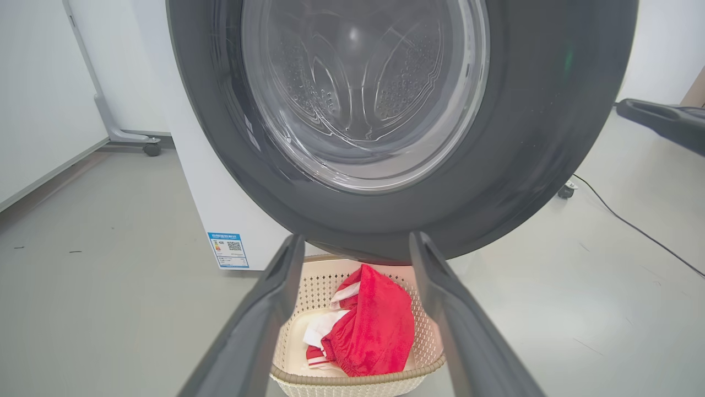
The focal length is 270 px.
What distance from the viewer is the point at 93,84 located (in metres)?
0.870

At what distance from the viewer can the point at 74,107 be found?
82.4 cm

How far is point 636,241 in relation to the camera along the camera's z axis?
86.4 centimetres

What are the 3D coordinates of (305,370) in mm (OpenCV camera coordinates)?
(-78, 264, 448)

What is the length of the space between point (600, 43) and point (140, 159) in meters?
1.175

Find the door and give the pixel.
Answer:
(524,138)

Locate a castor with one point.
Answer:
(566, 191)

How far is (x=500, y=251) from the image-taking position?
0.780m

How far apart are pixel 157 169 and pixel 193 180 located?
53.9 centimetres

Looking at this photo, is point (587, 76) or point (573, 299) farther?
point (573, 299)

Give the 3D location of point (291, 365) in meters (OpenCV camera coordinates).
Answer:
(-0.103, 0.260, 0.454)

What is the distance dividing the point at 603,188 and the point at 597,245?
1.554ft

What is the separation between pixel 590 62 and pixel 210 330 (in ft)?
2.002

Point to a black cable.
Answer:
(631, 222)

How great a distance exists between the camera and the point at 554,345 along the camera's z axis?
0.563 m

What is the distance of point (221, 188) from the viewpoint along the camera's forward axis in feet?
1.625

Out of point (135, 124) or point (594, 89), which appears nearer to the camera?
point (594, 89)

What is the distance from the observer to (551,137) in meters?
0.241

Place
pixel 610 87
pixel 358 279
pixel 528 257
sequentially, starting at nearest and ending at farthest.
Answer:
pixel 610 87 → pixel 358 279 → pixel 528 257

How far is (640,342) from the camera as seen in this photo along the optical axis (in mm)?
572
